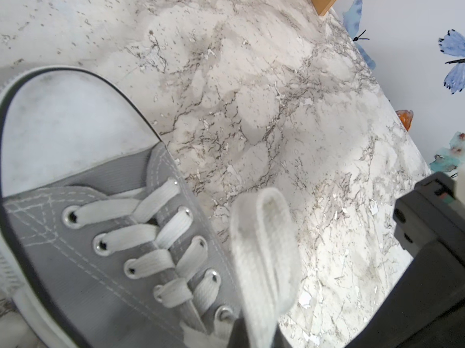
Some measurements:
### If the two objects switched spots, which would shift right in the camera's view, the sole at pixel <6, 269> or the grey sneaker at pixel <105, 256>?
The sole

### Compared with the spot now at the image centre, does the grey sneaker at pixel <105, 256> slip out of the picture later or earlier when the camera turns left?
Later

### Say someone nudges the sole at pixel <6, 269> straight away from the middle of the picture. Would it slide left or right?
Left

